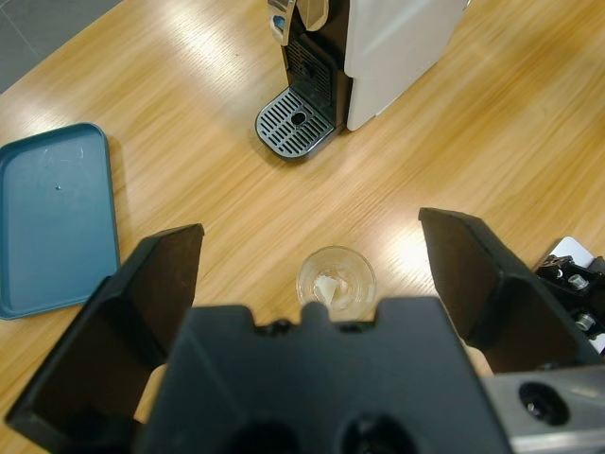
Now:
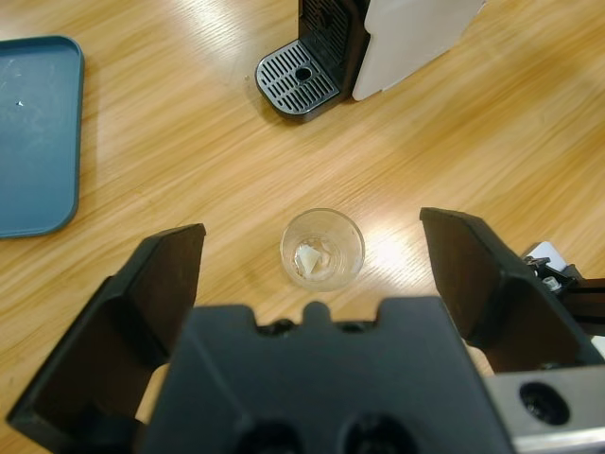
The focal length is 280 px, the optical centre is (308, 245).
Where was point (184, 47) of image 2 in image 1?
[191, 113]
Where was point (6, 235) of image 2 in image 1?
[64, 305]
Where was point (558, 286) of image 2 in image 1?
[585, 283]
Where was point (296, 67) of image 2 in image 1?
[291, 113]
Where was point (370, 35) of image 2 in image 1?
[352, 78]
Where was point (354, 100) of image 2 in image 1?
[350, 131]
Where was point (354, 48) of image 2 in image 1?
[340, 91]
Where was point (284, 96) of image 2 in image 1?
[283, 142]
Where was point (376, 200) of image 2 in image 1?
[385, 221]
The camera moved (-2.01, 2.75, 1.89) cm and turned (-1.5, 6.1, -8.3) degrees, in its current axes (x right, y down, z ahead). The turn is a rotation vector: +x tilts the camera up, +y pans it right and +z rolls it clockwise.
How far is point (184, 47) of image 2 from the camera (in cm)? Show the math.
Same point in image 1: (191, 113)
Lens distortion: small
Without the rotation = (191, 113) rotated by (1.5, -6.1, 8.3) degrees = (175, 78)
Shift in y = 78 - 47 = 31 px
Pixels from centre = 78 - 245 = -167 px
Depth = (focal length * move down - pixels from centre * move ahead) / shift = (280 * 2.75 - (-167) * 1.89) / 31 = (770 - (-315.63)) / 31 = 1085.63 / 31 = 35.0 cm
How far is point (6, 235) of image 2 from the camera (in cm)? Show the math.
Same point in image 1: (64, 305)
Lens distortion: too large to triangulate
Estimated depth ~ 28.1 cm
